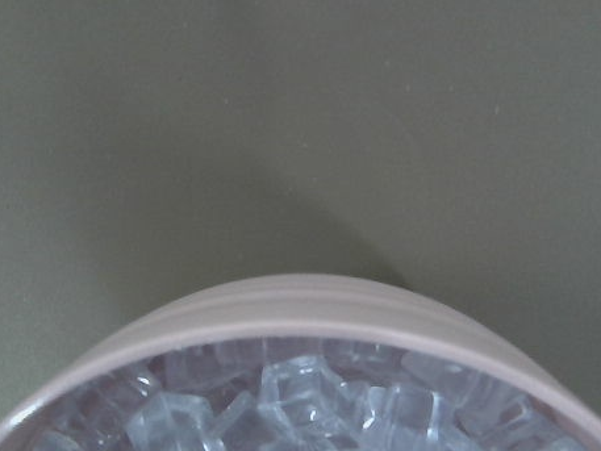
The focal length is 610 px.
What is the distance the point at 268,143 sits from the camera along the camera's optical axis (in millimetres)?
213

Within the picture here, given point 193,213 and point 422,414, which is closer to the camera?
point 422,414

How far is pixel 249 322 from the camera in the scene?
133mm

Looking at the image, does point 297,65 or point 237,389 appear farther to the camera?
point 297,65

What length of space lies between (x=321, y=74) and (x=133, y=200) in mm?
81

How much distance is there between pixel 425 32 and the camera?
0.655 ft

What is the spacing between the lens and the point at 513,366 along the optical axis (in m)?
0.140

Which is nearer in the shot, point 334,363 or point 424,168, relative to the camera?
point 334,363

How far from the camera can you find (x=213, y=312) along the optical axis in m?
0.144

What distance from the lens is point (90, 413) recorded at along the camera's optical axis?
18.0 cm

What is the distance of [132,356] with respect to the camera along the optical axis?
0.133 m

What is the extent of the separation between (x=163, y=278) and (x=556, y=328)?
151 mm

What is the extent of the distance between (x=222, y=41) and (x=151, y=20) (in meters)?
0.024

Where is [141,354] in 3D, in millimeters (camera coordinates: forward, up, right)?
(133, -28, -35)

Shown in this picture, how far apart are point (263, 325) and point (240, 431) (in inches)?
2.61

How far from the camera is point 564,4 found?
0.195 meters

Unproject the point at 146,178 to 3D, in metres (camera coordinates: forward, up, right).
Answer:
(0.219, 0.017, -0.055)

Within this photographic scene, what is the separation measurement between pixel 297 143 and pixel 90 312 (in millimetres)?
106

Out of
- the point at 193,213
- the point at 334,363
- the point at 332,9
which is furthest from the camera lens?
the point at 193,213

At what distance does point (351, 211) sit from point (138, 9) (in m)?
0.097

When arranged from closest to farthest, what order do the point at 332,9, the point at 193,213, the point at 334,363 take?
the point at 334,363, the point at 332,9, the point at 193,213

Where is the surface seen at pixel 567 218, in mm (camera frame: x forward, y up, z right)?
(219, 2, 94)

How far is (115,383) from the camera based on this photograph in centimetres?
17.8
